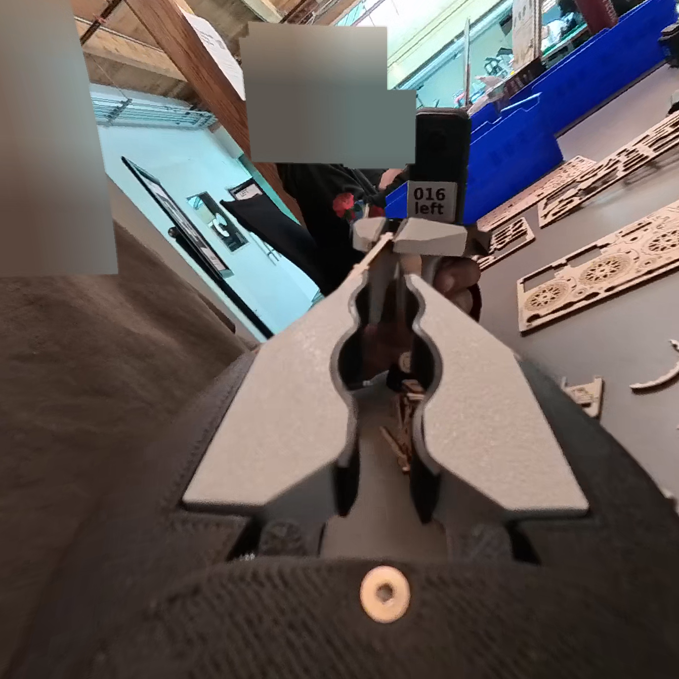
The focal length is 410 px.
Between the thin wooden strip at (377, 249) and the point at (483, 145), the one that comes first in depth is the thin wooden strip at (377, 249).
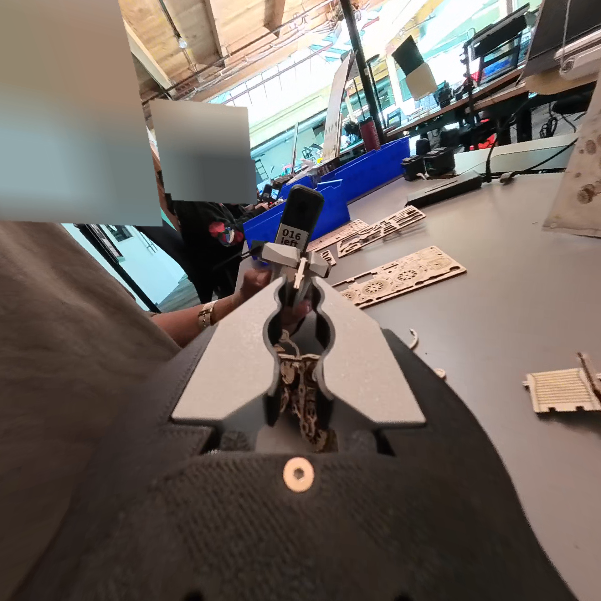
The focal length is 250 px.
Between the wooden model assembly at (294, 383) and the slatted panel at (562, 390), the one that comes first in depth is the slatted panel.
